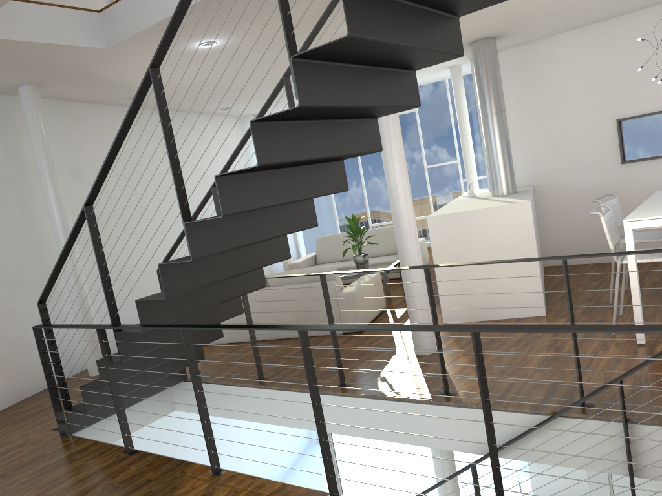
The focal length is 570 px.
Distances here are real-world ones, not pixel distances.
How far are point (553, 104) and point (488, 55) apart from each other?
3.28 feet

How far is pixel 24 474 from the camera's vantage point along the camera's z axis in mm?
3047

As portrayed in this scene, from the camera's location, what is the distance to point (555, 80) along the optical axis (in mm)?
5441

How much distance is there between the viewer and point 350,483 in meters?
4.70

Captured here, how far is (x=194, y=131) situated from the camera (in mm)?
7184

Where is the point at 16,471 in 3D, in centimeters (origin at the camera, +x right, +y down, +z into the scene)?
(-170, 113, 310)

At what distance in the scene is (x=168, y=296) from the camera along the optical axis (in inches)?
105

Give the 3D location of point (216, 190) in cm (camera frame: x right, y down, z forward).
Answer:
(-72, -46, 361)

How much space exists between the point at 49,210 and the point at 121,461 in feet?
8.24

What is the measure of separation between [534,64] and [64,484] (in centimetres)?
519

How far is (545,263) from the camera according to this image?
19.2ft

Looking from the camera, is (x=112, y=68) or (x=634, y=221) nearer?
(x=634, y=221)

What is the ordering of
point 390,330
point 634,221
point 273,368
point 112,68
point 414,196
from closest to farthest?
point 390,330
point 634,221
point 273,368
point 112,68
point 414,196

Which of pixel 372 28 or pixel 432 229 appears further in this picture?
pixel 432 229

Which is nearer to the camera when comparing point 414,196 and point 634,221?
point 634,221

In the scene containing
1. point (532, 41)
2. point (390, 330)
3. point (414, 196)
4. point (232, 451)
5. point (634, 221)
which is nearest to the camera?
point (390, 330)

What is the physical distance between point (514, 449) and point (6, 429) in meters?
3.26

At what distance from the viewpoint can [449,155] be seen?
852 cm

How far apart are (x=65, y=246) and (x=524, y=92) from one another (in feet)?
14.7

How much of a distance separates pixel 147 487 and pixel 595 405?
2.10 meters

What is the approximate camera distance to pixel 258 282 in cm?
350

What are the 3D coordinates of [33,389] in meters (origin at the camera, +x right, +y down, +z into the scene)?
(-2.38, 1.01, 4.59)

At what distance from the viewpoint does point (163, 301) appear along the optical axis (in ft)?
9.67
